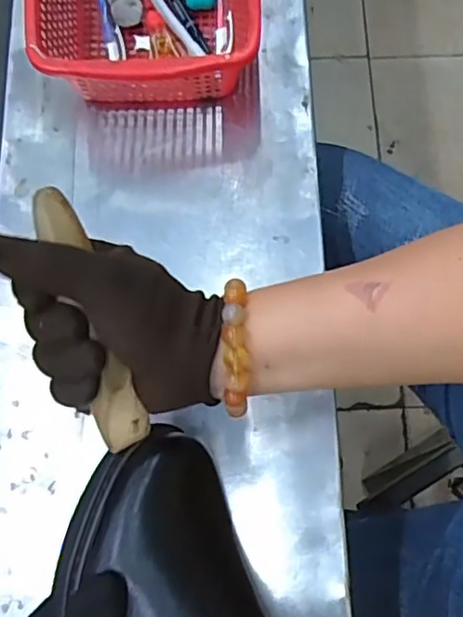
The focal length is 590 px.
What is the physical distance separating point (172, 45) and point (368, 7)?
112.8 cm

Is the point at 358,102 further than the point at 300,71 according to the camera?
Yes

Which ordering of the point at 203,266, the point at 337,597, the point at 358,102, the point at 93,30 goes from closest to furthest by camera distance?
the point at 337,597
the point at 203,266
the point at 93,30
the point at 358,102

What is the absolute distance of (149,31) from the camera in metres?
0.450

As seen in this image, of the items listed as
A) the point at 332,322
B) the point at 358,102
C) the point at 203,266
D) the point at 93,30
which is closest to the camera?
the point at 332,322

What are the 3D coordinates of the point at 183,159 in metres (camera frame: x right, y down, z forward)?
(-0.034, -0.108, 0.433)

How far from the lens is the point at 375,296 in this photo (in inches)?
11.06

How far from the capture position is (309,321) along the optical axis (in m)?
0.287

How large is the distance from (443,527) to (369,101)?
1093 millimetres

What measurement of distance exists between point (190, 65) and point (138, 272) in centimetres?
15.7

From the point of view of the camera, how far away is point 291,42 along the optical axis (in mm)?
461

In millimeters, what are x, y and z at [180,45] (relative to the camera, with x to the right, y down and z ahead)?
(-37, -195, 444)

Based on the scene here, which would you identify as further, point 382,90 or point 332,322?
point 382,90

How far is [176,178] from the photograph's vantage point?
430mm

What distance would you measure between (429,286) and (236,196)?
0.185 metres

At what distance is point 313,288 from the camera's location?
0.298 m

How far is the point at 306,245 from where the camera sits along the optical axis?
0.412 meters

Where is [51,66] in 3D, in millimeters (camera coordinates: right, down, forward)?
(-111, -151, 379)

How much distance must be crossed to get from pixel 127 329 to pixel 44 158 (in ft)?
0.675

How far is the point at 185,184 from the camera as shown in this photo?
429 mm

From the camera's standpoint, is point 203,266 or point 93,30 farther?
point 93,30

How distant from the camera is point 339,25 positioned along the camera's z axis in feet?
4.457

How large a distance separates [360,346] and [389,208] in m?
0.225
